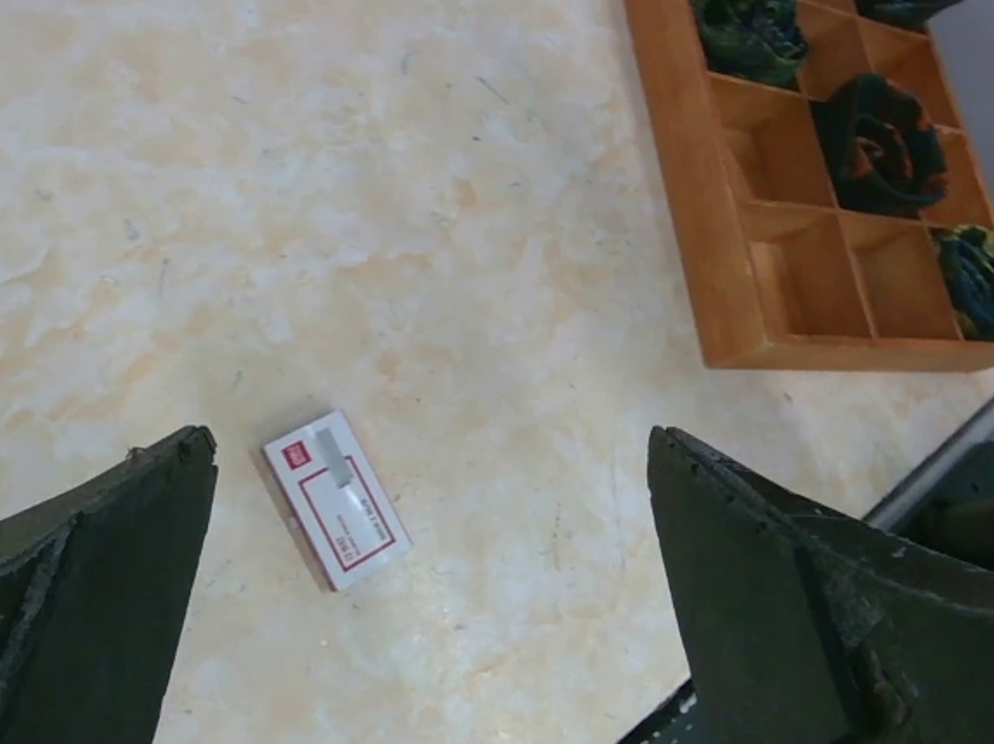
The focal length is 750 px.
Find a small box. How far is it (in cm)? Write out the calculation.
Position in the image: (358, 536)
Edge pixels: (300, 428), (374, 569)
Size in the image = √((374 - 300)² + (569 - 428)²) = 159 px
Actual size ≈ 6.8 cm
Distance from the camera = focal length × actual size / size in the image = 750 × 6.8 / 159 = 32.1 cm
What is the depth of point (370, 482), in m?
0.328
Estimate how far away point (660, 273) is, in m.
0.452
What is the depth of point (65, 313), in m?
0.310
